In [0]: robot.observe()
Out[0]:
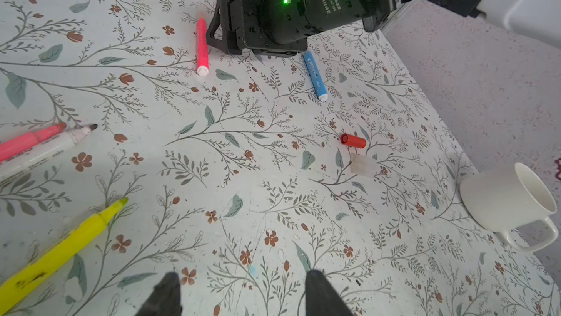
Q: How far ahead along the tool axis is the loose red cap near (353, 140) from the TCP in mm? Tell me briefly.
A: The loose red cap near (353, 140): 289 mm.
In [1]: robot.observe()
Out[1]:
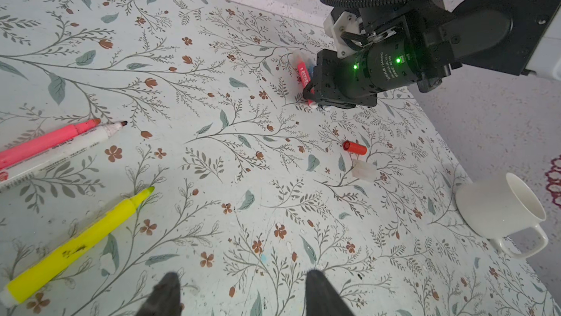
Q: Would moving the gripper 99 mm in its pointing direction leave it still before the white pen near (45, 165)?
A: yes
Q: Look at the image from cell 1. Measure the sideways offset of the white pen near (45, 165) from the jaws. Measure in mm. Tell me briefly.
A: Roughly 171 mm to the left.
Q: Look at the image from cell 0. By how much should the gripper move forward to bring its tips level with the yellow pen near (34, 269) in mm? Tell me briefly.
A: Roughly 61 mm ahead of the tips.
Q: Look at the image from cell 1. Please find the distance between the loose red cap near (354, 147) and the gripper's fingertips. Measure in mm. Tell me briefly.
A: Close to 379 mm.
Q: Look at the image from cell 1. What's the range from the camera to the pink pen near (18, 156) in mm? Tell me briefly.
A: Depth: 217 mm.
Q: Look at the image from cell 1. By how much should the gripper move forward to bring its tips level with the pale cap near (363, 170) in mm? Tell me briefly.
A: Roughly 279 mm.
